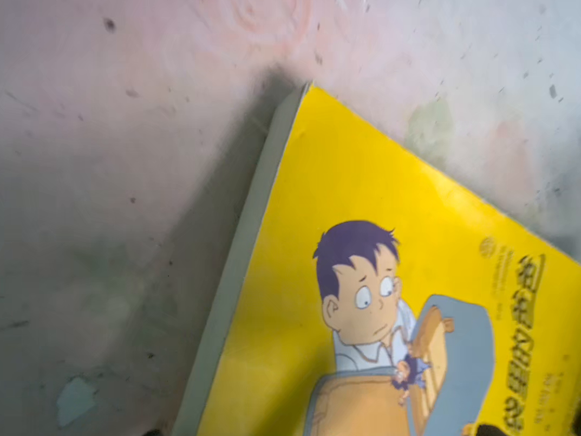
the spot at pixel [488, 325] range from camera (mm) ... 149
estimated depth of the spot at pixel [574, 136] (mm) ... 236
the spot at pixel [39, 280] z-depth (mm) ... 109
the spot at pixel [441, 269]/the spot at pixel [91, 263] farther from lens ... spot at pixel [441, 269]
